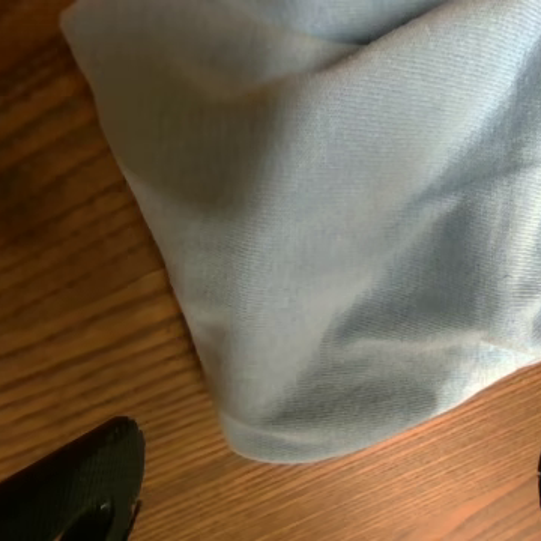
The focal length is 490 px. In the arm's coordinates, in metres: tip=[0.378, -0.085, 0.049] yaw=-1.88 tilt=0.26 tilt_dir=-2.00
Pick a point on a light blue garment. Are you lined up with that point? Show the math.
Light blue garment: pixel (453, 179)
Where the gripper would land: (311, 355)
Error right in the image ≈ 0.031 m
Error up in the image ≈ 0.044 m
Image right, in the arm's axes = (cos(yaw), sin(yaw)) = (cos(-1.88), sin(-1.88)) = (-0.304, -0.953)
Image up, in the arm's axes = (-sin(yaw), cos(yaw)) = (0.953, -0.304)
Move = error right · image right + error up · image up = 0.031 · (-0.304, -0.953) + 0.044 · (0.953, -0.304) = (0.033, -0.043) m
Goal = tip + move = (0.378, -0.085) + (0.033, -0.043) = (0.411, -0.128) m
Length of the move = √(0.033² + (-0.043)²) = 0.054 m
Lined up (within 0.02 m)? 0.054 ≥ 0.02, so no
